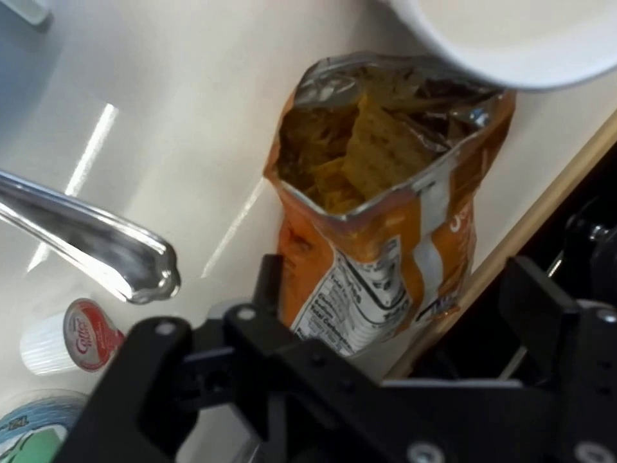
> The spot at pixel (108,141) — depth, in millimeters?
205 millimeters
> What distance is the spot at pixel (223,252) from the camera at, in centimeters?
24.8 centimeters
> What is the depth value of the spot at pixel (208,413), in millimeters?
311 millimeters
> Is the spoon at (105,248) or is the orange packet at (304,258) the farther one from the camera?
the orange packet
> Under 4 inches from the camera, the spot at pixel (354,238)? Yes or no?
no
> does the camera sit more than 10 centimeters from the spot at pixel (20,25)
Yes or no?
yes
